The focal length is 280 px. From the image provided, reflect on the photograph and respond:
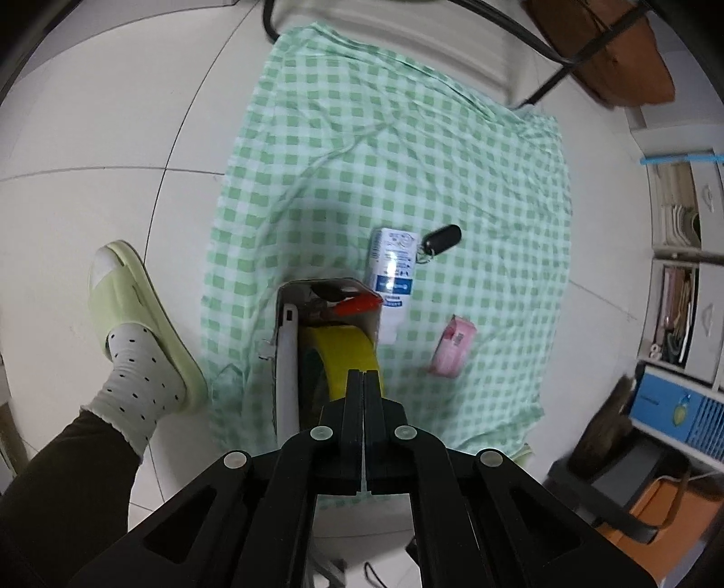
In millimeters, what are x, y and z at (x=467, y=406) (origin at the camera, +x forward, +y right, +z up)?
(433, 182, -173)

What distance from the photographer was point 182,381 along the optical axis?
0.285 m

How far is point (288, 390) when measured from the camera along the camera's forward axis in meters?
0.215

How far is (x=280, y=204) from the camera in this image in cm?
30.3

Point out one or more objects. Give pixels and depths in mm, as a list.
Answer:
- open cardboard box [326, 290]: 241 mm
- green checked cloth [407, 149]: 334 mm
- yellow tape roll [340, 348]: 233 mm
- black key fob [441, 240]: 358 mm
- pink packet [453, 346]: 381 mm

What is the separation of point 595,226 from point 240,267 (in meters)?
0.742

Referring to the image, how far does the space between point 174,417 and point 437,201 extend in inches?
18.83

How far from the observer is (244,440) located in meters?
0.330

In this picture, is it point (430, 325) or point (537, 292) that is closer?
point (430, 325)

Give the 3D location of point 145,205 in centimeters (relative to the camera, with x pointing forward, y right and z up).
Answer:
(26.1, -27.4, 12.7)

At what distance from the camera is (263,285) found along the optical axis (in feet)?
1.035

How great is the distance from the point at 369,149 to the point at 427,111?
12.0 cm

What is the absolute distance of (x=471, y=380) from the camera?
42.5 centimetres

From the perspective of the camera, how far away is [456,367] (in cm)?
39.4

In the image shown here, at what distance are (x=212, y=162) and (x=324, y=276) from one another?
0.204 m

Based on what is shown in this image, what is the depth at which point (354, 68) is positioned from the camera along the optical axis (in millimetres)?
288

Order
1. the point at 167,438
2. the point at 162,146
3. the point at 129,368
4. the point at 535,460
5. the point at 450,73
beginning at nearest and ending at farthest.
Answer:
1. the point at 129,368
2. the point at 162,146
3. the point at 167,438
4. the point at 450,73
5. the point at 535,460

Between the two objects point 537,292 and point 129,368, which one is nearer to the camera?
point 129,368
